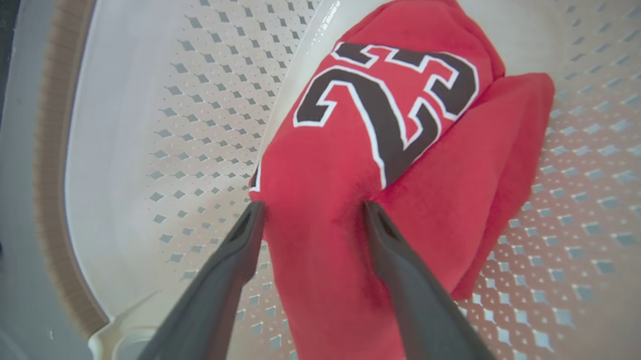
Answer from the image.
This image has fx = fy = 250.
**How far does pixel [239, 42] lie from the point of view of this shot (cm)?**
About 17.5 centimetres.

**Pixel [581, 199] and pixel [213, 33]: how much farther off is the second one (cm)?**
About 4.9 centimetres.

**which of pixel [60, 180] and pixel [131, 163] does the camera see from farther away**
Pixel [131, 163].

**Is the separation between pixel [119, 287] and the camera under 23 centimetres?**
Yep.

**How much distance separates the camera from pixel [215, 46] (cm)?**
About 16.0 centimetres.

